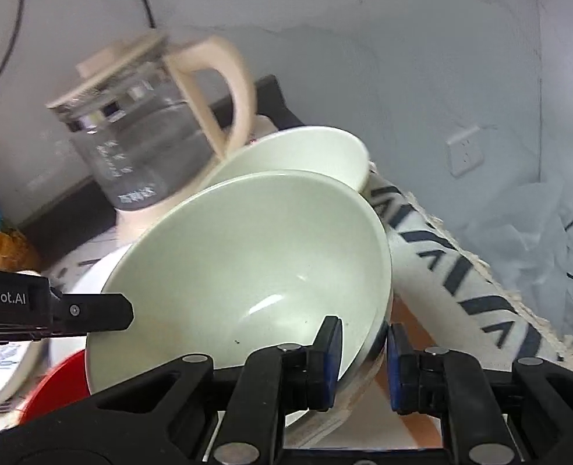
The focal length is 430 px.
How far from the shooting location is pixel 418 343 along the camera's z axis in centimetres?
28.2

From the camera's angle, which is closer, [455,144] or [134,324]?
[134,324]

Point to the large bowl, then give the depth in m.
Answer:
[242, 272], 0.229 m

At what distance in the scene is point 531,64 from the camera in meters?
0.75

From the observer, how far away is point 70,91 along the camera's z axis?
35.9 centimetres

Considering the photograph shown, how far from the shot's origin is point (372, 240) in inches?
6.39

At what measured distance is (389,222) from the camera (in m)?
0.36

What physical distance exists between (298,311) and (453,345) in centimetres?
12.2

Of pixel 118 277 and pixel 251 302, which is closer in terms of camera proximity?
pixel 118 277

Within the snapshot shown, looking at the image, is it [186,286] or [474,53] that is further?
[474,53]

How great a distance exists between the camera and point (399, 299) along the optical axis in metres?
0.31

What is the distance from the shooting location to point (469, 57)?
698 mm

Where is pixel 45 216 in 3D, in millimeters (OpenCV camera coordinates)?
(-361, -21, 574)

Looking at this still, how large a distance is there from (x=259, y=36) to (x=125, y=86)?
0.871 ft

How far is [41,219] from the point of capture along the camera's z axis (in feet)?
1.88

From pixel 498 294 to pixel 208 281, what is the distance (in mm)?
202

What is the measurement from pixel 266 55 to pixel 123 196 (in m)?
0.30

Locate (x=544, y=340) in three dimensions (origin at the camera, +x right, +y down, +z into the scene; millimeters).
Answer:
(170, 75, 248)
